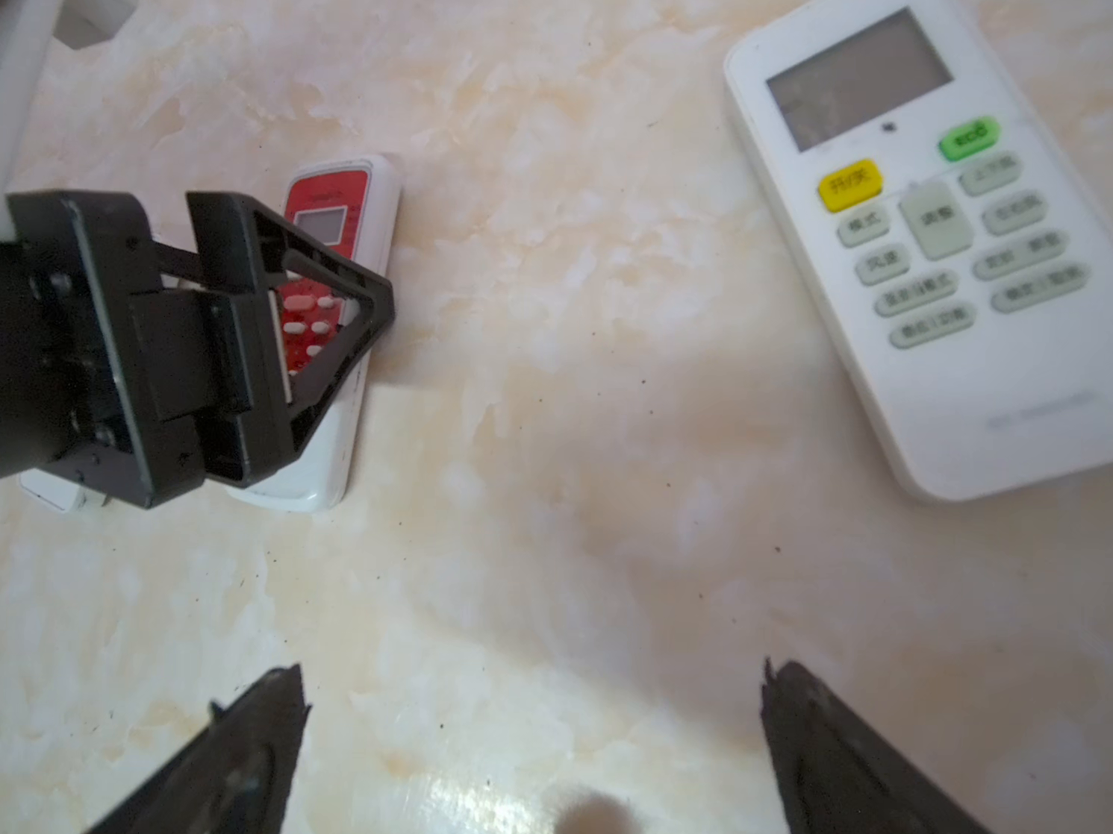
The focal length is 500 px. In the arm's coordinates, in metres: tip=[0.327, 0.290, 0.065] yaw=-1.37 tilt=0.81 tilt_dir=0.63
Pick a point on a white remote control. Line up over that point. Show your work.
White remote control: pixel (1021, 357)
Going straight down, the gripper lands at: (600, 645)
Offset right in the picture ≈ 0.100 m
Offset up in the picture ≈ 0.061 m
Picture right, in the arm's axes = (cos(yaw), sin(yaw)) = (cos(-1.37), sin(-1.37)) = (0.199, -0.980)
Picture up, in the arm's axes = (-sin(yaw), cos(yaw)) = (0.980, 0.199)
Move = offset right × picture right + offset up × picture up = 0.100 × (0.199, -0.980) + 0.061 × (0.980, 0.199) = (0.080, -0.086) m
Target = tip + move = (0.327, 0.290) + (0.080, -0.086) = (0.407, 0.204) m
Distance to move = √(0.080² + (-0.086)²) = 0.117 m
Lined up before moving (within 0.02 m)? 0.117 ≥ 0.02, so no
